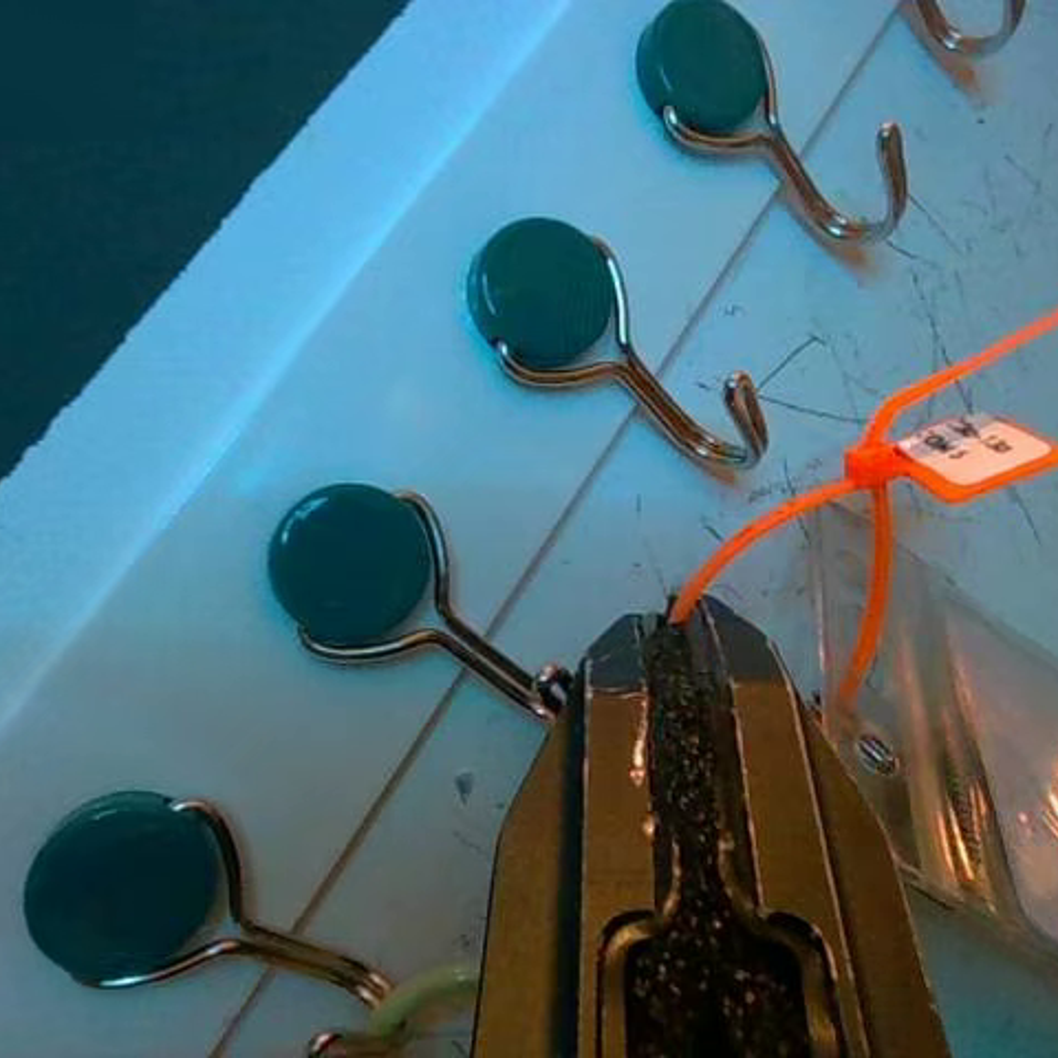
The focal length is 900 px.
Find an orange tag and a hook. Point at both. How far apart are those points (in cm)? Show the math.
Orange tag: pixel (962, 457), depth ≈ 9.9 cm
Hook: pixel (702, 60), depth ≈ 12.7 cm
Gap in the image plane ≈ 6.3 cm
Depth gap = 12.7 - 9.9 = 2.8 cm
Total distance = √(gap in the image plane² + depth gap²) = √(6.3² + 2.8²) = 6.9 cm
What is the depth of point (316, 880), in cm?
10.7
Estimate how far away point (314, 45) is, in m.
0.116
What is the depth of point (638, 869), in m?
0.068
